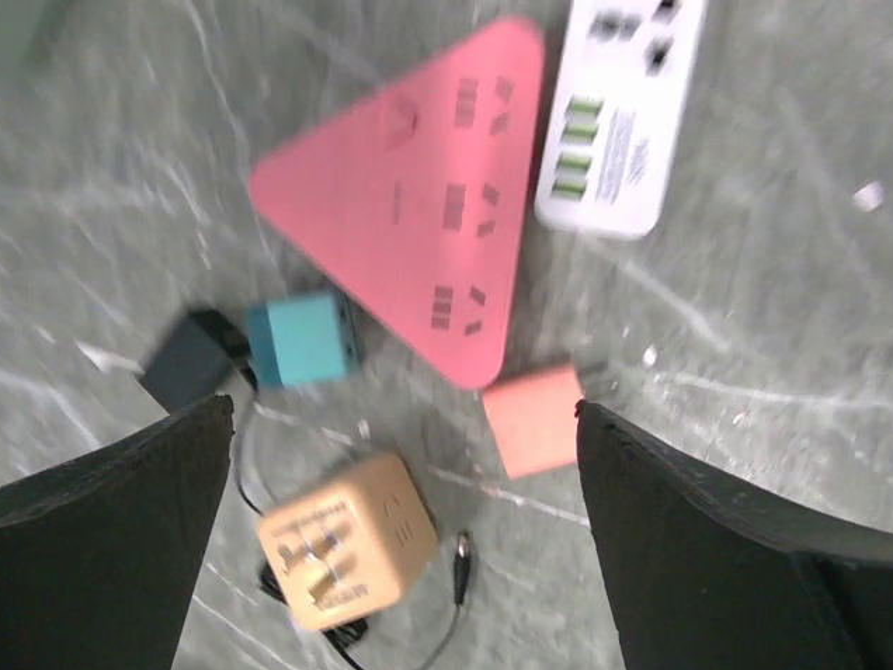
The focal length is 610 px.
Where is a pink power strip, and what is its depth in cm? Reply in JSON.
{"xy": [392, 193], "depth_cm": 25.0}
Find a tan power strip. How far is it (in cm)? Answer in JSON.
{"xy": [347, 540], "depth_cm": 25.4}
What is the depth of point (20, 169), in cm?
34.2
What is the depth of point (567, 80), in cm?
23.7
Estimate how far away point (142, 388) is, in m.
0.34
